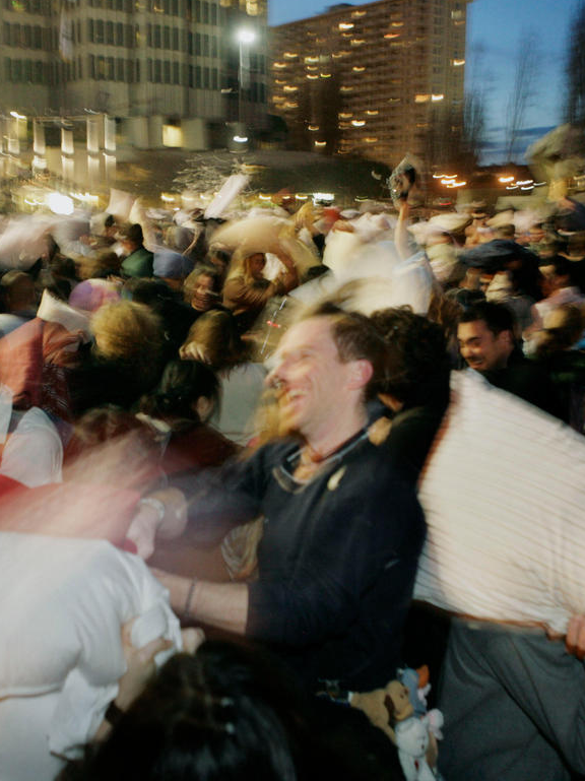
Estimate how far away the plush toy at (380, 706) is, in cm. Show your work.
Endpoints: (347, 698), (396, 740)
True span ≈ 18.0 cm
Span in pixels = √((396 - 347)² + (740 - 698)²) = 65 px
Focal length ≈ 670 px
Depth = focal length · true span / span in pixels = 670 · 18.0 / 65 = 185.5 cm
